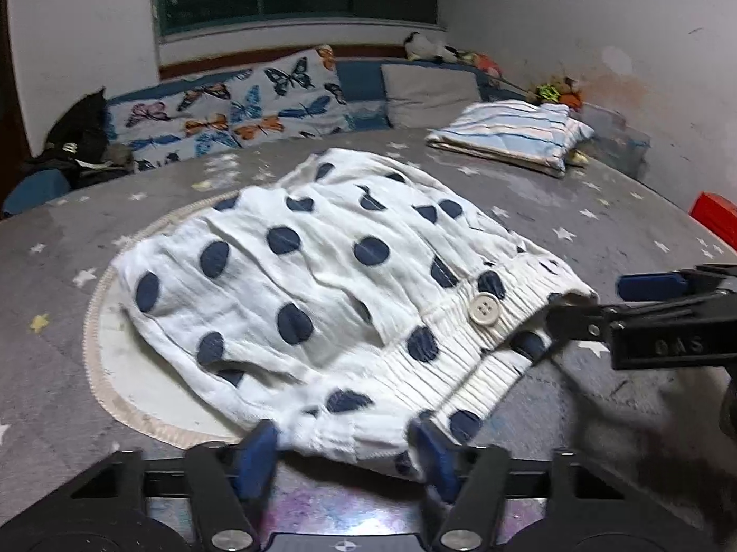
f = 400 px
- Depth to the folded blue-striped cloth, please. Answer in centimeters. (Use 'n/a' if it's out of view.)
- Looks like 47.2 cm.
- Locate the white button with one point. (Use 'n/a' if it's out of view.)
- <484, 308>
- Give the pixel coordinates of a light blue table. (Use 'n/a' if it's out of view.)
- n/a
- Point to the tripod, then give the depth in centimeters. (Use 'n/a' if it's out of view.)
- n/a
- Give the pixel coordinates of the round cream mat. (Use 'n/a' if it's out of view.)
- <133, 385>
